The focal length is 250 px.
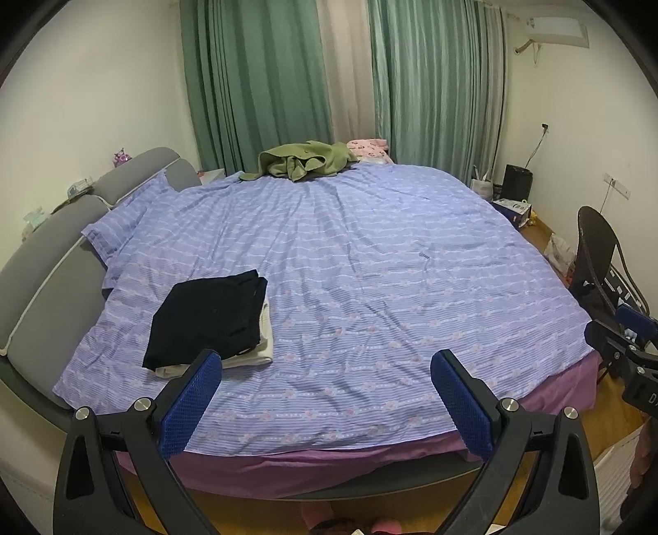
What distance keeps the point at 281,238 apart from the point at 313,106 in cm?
181.3

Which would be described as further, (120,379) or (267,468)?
(120,379)

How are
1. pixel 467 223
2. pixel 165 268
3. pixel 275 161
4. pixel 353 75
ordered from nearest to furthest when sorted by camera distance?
1. pixel 165 268
2. pixel 467 223
3. pixel 275 161
4. pixel 353 75

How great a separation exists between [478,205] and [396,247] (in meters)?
0.735

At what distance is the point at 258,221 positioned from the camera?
105.0 centimetres

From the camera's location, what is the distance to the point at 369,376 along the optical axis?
52.2 centimetres

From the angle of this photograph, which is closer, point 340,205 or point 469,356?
point 469,356

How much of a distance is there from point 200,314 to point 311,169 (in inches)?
45.14

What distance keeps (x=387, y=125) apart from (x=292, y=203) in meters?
1.612

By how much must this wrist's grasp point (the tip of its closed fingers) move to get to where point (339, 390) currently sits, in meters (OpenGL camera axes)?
(0.028, -0.201, -0.374)

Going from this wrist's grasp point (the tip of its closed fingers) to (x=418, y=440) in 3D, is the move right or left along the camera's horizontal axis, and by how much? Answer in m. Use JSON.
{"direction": "right", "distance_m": 0.189}

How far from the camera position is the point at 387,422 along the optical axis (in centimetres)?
44.4

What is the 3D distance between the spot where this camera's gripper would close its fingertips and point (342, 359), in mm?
456

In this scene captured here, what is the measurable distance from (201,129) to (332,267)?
2266 millimetres

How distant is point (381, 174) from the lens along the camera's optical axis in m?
1.477

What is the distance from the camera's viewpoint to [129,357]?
0.545 m

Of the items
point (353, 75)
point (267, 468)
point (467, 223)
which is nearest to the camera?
point (267, 468)

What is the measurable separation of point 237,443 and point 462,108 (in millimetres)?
3032

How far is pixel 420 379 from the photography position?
0.506 meters

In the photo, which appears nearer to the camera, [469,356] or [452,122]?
[469,356]

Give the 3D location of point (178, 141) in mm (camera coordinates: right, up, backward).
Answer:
(-1421, 1337, -1865)

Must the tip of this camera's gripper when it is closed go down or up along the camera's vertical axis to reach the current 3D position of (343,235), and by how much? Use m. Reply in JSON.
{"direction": "up", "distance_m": 0.199}

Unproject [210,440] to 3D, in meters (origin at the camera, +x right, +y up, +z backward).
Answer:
(-0.246, -0.341, -0.417)

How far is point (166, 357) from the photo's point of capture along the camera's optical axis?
0.491m

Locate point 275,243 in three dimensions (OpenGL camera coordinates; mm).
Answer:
(-184, 133, -900)

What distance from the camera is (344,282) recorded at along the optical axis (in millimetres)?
738

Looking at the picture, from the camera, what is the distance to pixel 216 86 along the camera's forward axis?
166.1 centimetres
